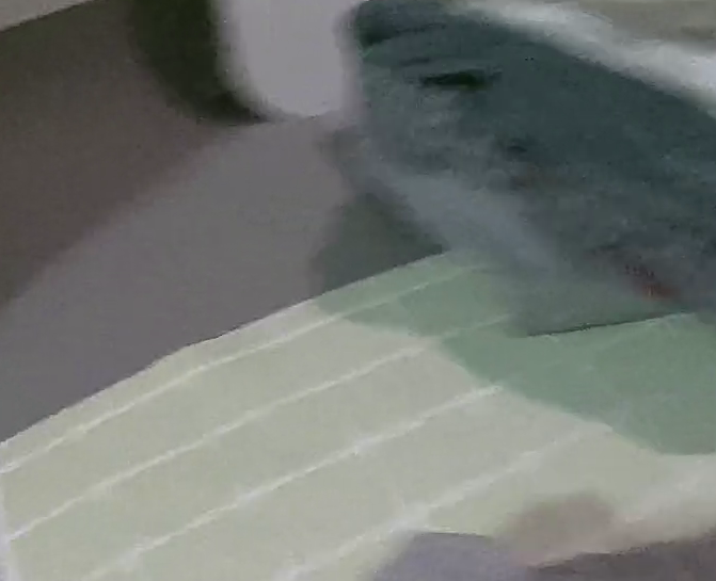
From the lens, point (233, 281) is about 14.4 inches away.
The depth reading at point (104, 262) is 15.5 inches.
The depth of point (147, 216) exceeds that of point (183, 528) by 6.2 inches.
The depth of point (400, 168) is 13.5 inches.
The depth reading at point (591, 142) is 11.5 inches.
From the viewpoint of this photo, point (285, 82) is 19.6 inches away.
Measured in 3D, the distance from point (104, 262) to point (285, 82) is 6.9 inches.
